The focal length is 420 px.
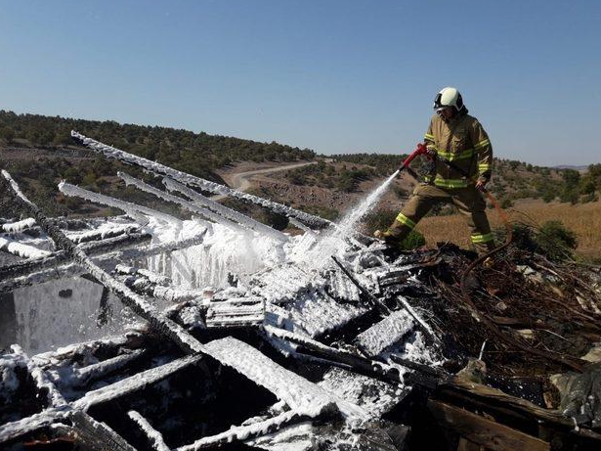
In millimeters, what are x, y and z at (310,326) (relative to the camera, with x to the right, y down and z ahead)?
(65, 665, 2781)

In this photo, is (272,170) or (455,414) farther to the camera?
(272,170)

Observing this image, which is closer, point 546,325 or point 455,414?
point 455,414

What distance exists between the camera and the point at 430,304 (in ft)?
11.3

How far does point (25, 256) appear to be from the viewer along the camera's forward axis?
3.91m

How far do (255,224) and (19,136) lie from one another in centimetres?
3227

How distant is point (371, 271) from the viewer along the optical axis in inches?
145

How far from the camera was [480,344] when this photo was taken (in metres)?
3.16

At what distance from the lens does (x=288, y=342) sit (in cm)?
251

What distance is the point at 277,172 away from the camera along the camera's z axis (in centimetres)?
3622

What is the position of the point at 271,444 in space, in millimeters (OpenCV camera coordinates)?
(-122, 912, 1757)

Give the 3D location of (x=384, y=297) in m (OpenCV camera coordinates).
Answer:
(0.69, 0.59, 3.43)

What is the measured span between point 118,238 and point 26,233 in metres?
1.21

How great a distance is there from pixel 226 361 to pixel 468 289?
2437 mm

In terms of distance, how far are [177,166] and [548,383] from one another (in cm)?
2814

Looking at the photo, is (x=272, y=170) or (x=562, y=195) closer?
(x=562, y=195)

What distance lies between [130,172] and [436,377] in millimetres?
27454

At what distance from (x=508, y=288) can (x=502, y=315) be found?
0.53 metres

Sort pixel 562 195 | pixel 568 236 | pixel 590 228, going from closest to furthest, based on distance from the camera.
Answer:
pixel 568 236
pixel 590 228
pixel 562 195

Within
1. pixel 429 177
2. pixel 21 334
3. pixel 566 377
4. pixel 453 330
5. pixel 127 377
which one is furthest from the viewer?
pixel 429 177

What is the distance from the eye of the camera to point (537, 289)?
12.9ft

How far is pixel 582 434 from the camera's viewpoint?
2052mm

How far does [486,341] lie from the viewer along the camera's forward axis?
314 cm
